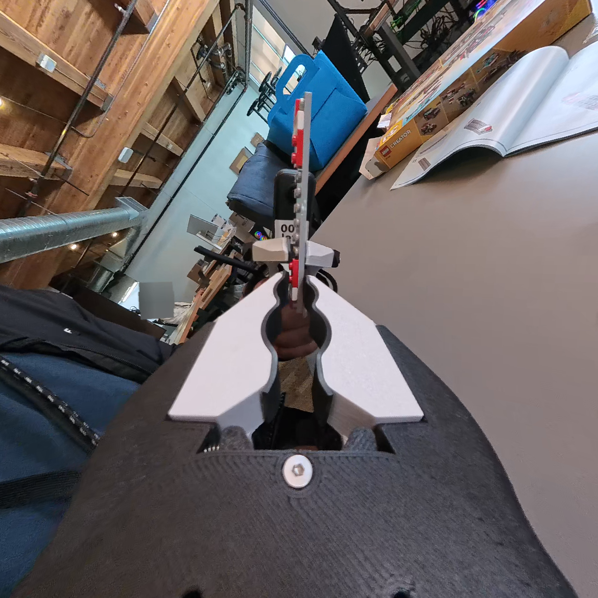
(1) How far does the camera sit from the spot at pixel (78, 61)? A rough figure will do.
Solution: 3.1m
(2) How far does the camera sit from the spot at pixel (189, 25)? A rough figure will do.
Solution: 3.4m
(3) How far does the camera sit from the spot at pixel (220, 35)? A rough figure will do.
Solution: 4.5m
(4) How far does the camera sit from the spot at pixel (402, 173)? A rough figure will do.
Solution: 0.4m
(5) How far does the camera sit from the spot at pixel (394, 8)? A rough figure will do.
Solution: 2.0m
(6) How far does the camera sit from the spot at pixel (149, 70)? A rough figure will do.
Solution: 3.5m
